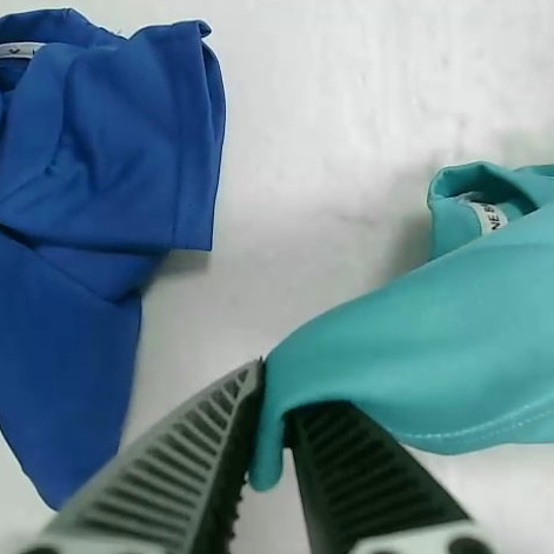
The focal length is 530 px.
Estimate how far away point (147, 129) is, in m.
0.242
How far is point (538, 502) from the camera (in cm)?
21.0
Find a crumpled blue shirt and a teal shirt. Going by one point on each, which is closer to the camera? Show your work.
Crumpled blue shirt: at (73, 229), depth ≈ 23.7 cm
Teal shirt: at (508, 336), depth ≈ 11.8 cm
Compare the depths: 11.8 < 23.7
Answer: teal shirt
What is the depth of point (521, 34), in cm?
21.3
